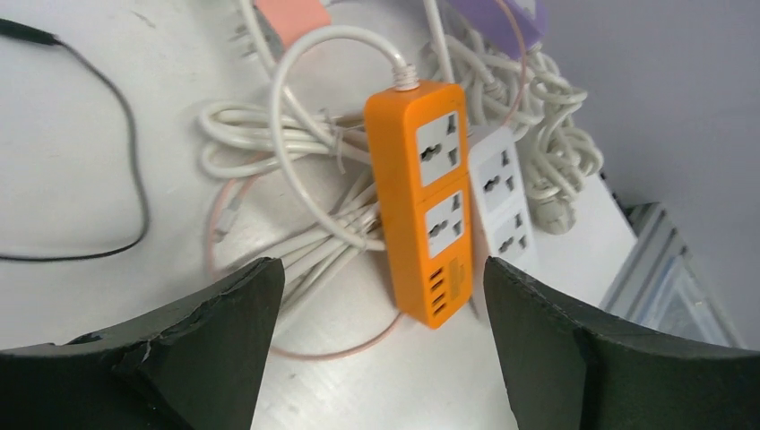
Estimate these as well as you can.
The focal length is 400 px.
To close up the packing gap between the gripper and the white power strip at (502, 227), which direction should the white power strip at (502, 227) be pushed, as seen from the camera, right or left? left
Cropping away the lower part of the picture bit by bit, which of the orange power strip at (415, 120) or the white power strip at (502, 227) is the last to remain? the orange power strip
